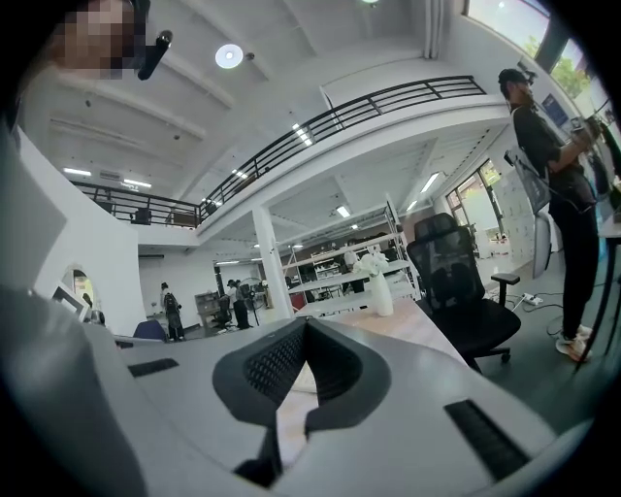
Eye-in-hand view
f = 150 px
[INFO] farther target (the table at (413,327), the surface at (422,230)): the surface at (422,230)
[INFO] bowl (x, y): not in frame
